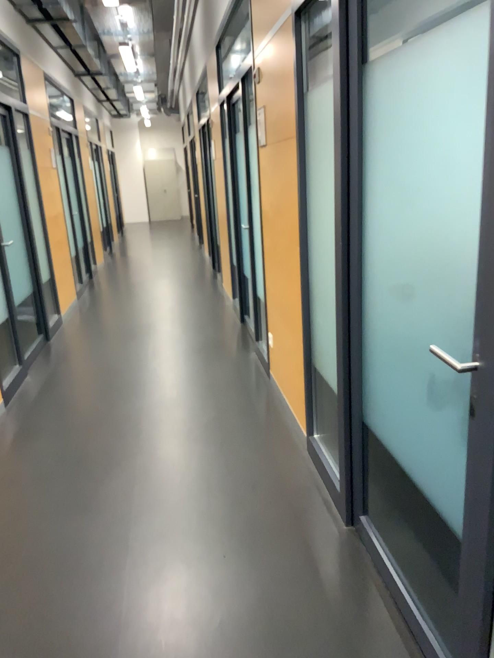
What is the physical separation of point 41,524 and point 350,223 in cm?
181

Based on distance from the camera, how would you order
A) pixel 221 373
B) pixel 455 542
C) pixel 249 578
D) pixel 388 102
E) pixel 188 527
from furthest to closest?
1. pixel 221 373
2. pixel 188 527
3. pixel 249 578
4. pixel 455 542
5. pixel 388 102

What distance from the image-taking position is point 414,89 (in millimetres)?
1396

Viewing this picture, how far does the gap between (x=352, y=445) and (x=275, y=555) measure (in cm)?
53

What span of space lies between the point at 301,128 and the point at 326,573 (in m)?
1.85

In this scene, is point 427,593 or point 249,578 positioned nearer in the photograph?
point 427,593

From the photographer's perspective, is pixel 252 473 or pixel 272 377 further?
pixel 272 377

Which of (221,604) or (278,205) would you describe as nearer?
(221,604)

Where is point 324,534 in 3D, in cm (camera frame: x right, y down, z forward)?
(31, 86, 221)

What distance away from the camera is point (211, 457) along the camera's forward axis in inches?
113

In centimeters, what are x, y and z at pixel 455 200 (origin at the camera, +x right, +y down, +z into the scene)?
(47, -27, 123)

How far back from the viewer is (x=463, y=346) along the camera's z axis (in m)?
1.25

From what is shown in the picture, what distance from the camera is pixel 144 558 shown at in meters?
2.13

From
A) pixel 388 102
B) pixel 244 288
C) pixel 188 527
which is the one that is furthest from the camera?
pixel 244 288

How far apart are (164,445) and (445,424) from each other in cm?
192

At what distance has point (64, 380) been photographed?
4.03 m

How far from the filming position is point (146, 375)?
4031 millimetres

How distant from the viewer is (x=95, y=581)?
6.66 ft

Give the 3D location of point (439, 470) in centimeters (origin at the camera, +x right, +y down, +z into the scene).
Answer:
(51, 39, 146)

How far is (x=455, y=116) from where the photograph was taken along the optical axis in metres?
1.20

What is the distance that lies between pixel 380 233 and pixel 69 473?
6.49 feet

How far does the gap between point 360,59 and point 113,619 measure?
80.0 inches

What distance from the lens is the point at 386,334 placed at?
69.9 inches
